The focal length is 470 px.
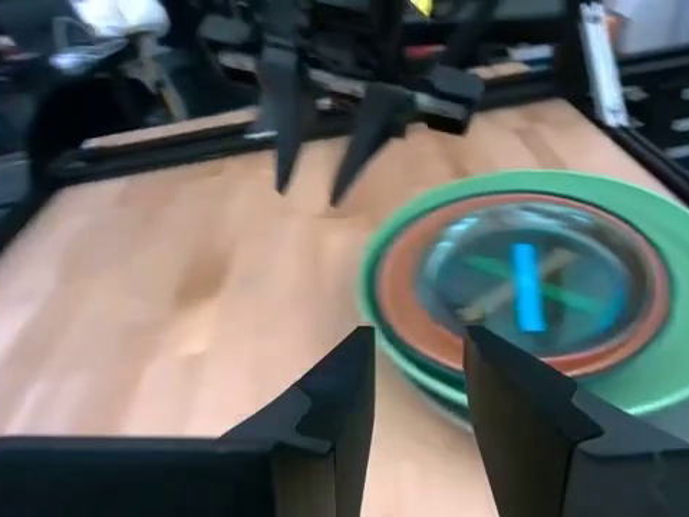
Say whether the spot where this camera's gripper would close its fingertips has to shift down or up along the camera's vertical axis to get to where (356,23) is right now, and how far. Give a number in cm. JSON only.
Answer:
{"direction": "up", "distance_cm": 16.7}

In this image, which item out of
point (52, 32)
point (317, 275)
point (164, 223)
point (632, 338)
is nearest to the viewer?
point (632, 338)

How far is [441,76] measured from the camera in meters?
0.288

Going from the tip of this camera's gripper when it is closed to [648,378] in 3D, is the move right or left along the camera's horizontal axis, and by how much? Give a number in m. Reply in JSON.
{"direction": "right", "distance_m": 0.159}

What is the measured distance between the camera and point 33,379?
1.288 ft

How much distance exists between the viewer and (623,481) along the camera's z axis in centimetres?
4.7

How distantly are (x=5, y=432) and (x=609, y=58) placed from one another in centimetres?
71.3

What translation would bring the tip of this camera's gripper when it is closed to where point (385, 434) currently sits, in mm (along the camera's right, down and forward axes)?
(9, 91, 184)

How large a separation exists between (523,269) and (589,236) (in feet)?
0.188

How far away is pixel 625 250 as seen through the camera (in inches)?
12.26

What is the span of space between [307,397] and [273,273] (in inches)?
14.94

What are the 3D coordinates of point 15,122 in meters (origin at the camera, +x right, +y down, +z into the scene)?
(-2.193, -0.905, 3.232)

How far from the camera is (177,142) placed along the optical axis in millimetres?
704

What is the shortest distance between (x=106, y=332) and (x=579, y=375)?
1.252 ft

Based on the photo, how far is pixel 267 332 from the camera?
38.3 cm

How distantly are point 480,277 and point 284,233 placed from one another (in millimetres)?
229

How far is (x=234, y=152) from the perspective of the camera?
67.2 centimetres

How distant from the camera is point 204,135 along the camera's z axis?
70.6 cm

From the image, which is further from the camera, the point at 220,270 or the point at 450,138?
the point at 450,138

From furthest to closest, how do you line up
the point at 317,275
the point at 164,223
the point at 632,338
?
the point at 164,223
the point at 317,275
the point at 632,338

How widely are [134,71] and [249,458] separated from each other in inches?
102.46

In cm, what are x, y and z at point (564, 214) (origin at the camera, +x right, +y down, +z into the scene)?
(17.3, -3.4, 35.4)

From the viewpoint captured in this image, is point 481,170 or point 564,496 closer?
point 564,496

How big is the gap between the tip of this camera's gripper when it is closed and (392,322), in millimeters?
207

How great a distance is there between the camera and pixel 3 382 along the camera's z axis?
39.6cm

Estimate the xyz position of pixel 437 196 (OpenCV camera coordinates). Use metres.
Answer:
(0.082, -0.055, 0.406)

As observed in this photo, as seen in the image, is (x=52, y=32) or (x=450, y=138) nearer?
(x=450, y=138)
